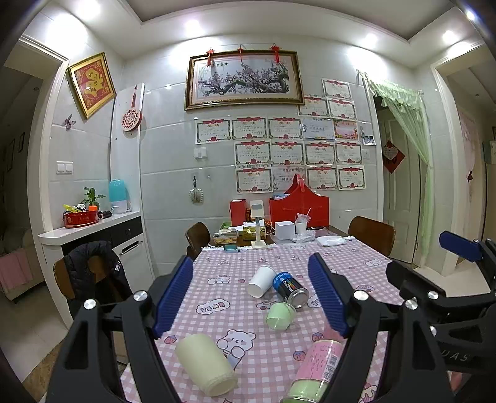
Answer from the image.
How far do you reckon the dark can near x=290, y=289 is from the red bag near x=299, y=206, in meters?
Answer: 0.869
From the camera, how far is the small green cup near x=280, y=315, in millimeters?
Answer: 360
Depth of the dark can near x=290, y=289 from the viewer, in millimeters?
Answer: 445
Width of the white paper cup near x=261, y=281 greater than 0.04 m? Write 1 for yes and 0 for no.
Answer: 1
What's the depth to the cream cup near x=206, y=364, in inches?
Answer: 8.5
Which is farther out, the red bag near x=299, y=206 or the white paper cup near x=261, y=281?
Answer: red bag
